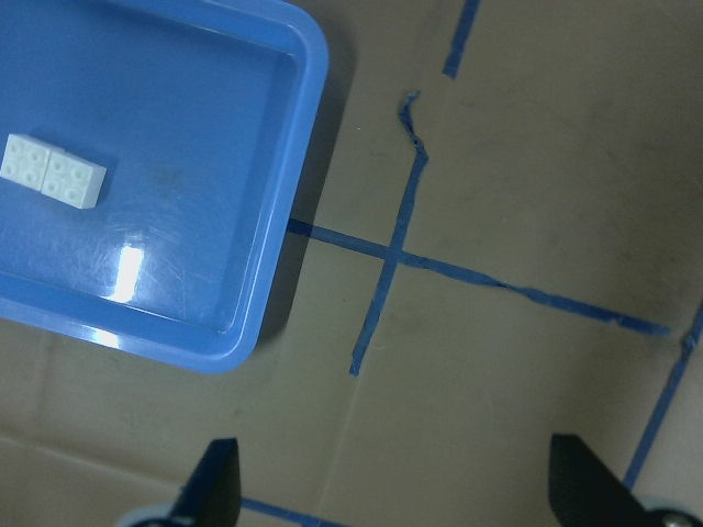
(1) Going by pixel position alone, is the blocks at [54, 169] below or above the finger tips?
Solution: The blocks at [54, 169] appears above the finger tips in the photo.
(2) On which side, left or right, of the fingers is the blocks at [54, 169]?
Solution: It's left for the blocks at [54, 169].
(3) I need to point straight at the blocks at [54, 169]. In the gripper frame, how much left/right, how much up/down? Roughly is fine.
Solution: Move the gripper 23 cm left and 11 cm up.
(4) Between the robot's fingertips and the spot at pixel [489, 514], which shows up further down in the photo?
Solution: The spot at pixel [489, 514] is further down in the photo.
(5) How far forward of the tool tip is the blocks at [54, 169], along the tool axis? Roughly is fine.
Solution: The blocks at [54, 169] is 22 cm ahead.
